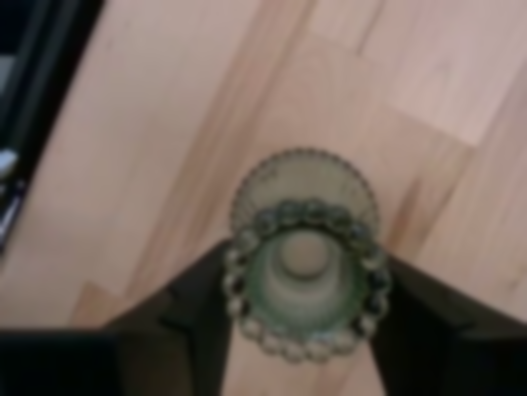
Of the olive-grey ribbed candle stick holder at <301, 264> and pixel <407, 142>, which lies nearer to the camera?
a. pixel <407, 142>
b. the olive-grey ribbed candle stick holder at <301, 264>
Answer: b
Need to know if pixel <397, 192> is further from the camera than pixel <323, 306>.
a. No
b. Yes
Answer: b
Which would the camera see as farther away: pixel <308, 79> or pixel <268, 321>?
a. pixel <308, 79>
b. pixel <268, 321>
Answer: a
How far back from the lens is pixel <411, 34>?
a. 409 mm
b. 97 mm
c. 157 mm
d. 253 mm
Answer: c
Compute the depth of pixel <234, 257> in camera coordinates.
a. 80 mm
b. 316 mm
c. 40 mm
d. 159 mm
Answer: a
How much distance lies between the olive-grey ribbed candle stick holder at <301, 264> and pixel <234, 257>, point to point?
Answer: 18 mm
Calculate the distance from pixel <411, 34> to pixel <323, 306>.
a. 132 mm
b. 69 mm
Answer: a
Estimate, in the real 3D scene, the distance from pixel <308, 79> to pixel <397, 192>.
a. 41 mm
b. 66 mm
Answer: b
